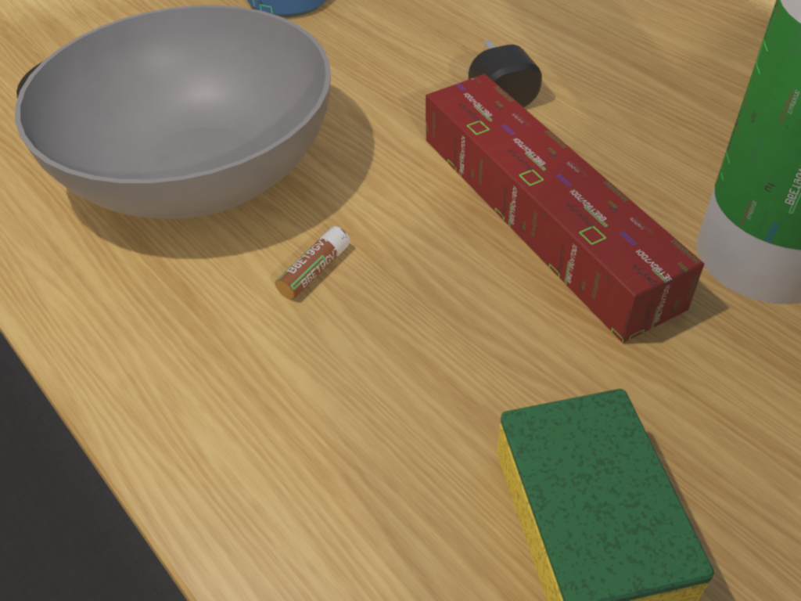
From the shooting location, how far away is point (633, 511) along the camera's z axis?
1.049 feet

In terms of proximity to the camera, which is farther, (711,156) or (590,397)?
(711,156)

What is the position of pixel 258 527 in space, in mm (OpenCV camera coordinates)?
(-62, 99, 356)

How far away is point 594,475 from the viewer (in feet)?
1.085

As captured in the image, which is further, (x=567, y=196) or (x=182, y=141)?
(x=182, y=141)

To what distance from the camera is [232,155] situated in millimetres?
526

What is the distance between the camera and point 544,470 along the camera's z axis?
0.333 m

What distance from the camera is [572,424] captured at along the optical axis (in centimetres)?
34.7

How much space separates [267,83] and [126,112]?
0.315 ft

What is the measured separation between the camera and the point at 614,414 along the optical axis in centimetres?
35.0

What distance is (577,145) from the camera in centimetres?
52.8

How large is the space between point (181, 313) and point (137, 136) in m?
0.161

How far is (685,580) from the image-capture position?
11.84 inches

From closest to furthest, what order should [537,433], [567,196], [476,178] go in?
1. [537,433]
2. [567,196]
3. [476,178]

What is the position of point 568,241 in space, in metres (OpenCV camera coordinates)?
(0.088, -0.031, 0.426)

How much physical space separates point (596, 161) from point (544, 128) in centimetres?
5.5

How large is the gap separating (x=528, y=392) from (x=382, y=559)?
4.34 inches
